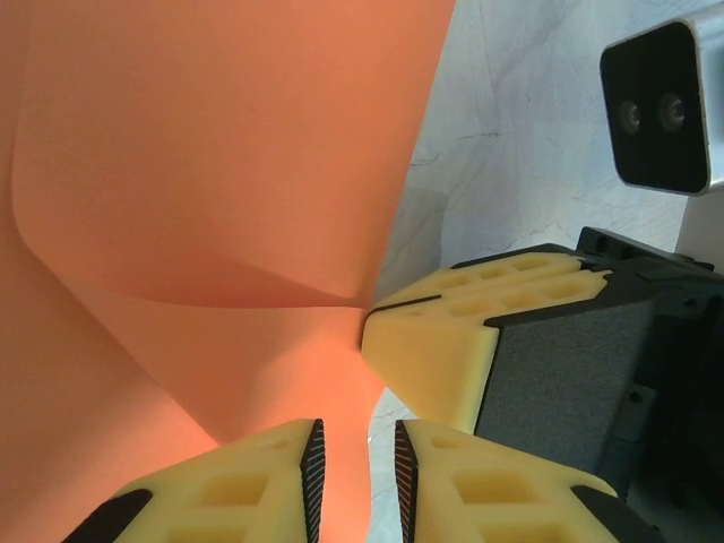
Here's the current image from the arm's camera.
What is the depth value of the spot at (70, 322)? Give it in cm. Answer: The camera is 8.2 centimeters from the spot at (70, 322).
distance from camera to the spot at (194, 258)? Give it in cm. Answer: Close to 9.5 centimeters.
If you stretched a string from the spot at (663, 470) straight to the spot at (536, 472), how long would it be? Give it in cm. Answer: Around 7.0 centimeters, point to point.
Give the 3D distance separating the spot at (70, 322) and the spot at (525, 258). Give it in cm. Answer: Looks like 12.1 centimeters.
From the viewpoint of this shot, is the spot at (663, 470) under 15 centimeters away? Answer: yes
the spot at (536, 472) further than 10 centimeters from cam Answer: no
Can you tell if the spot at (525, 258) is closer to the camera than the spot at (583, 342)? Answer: no
